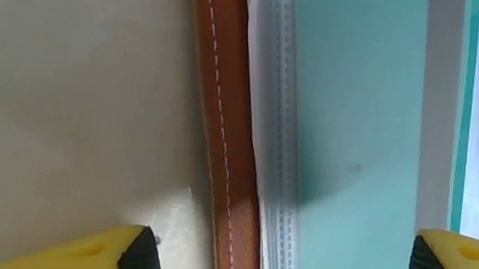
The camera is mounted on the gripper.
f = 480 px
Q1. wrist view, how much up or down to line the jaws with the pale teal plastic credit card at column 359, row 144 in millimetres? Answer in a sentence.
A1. Viewed through the wrist-mounted camera, the pale teal plastic credit card at column 359, row 144 is displaced vertically from the gripper's boresight by 10 millimetres up.

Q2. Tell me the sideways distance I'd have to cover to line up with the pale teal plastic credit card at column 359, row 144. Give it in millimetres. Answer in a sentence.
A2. Measured left/right from the fingertips, the pale teal plastic credit card at column 359, row 144 sits 17 millimetres right.

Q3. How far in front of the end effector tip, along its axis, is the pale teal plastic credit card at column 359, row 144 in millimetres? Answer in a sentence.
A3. The pale teal plastic credit card at column 359, row 144 lies ahead of the gripper tips, along the gripper axis, by 22 millimetres.

